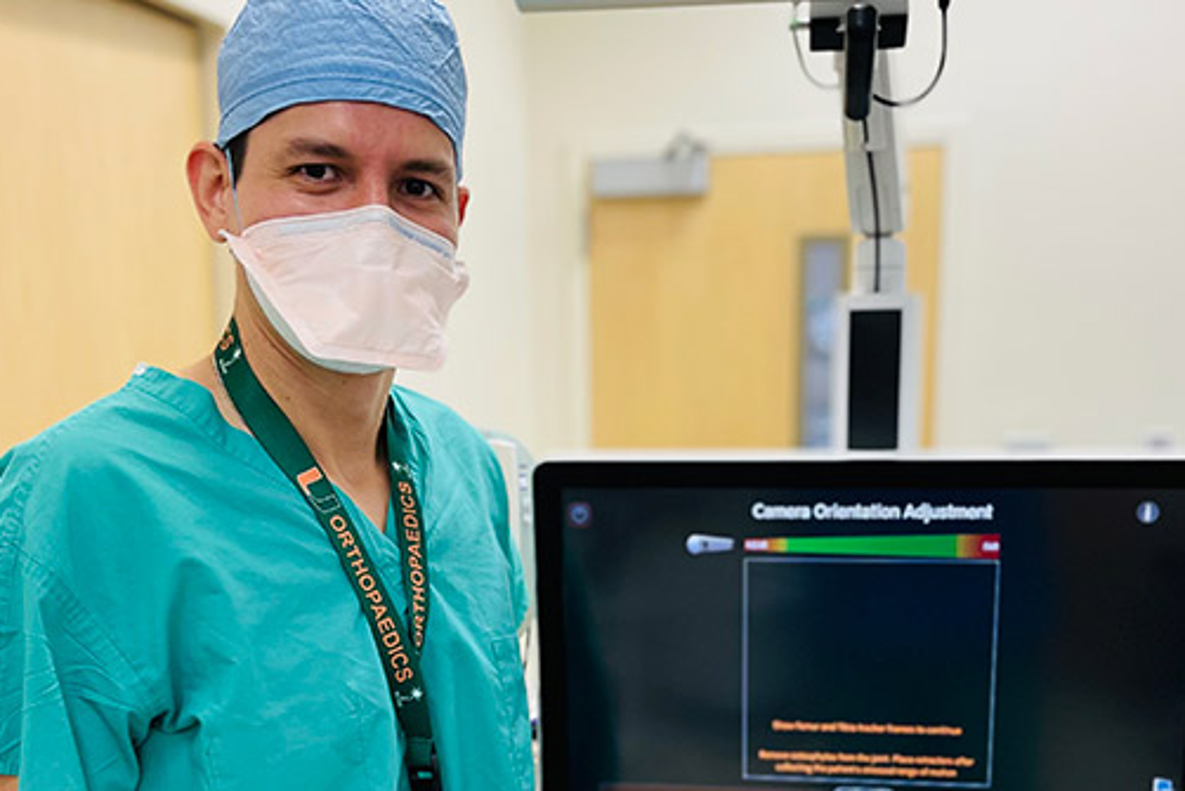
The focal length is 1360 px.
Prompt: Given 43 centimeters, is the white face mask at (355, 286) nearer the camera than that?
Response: no

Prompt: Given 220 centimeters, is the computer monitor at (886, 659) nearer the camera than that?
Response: yes

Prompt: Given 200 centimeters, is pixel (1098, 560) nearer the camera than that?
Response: yes

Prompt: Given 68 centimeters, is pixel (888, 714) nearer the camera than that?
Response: no

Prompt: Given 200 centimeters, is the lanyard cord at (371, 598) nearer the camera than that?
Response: yes

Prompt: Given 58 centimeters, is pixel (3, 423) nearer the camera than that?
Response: no

